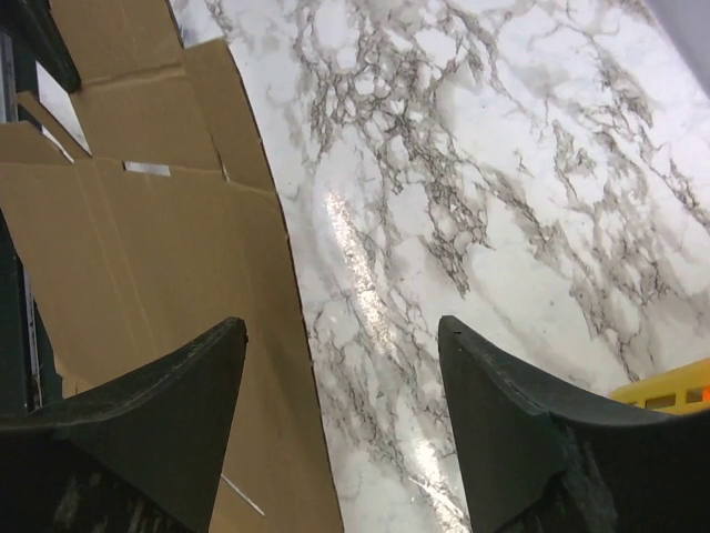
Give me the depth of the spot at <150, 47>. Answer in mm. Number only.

138

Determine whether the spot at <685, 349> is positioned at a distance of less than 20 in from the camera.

yes

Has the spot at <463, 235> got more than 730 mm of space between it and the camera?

no

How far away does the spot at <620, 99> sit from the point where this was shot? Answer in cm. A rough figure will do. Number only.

46

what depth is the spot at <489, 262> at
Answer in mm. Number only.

417

